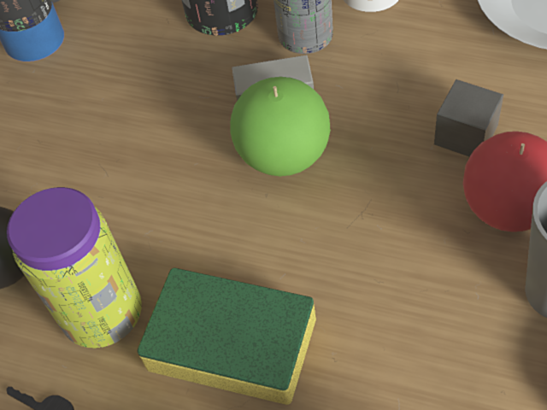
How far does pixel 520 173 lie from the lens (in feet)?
2.089

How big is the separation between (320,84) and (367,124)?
0.211 ft

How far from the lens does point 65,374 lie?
2.162ft

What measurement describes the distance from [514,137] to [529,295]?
0.120 m

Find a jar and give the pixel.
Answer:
[74, 266]

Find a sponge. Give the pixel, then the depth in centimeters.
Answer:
[228,335], 62.7 centimeters

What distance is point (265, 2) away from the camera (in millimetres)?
868

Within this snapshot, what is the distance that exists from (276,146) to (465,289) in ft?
0.613

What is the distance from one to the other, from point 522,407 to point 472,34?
1.219 feet

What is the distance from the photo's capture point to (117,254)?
616 millimetres

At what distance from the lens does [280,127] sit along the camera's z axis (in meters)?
0.685

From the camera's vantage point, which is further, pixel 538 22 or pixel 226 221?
pixel 538 22

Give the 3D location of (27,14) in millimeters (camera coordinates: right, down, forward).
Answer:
(-227, -176, 807)

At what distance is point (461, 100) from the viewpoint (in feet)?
2.356

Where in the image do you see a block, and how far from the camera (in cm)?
[467,117], 70.7 cm

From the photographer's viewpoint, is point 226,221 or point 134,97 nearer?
point 226,221

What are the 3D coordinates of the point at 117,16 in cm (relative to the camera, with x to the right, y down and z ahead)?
(-15.7, -19.0, 87.6)

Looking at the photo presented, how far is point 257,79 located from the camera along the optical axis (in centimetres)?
77.1

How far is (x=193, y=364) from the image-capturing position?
617 mm
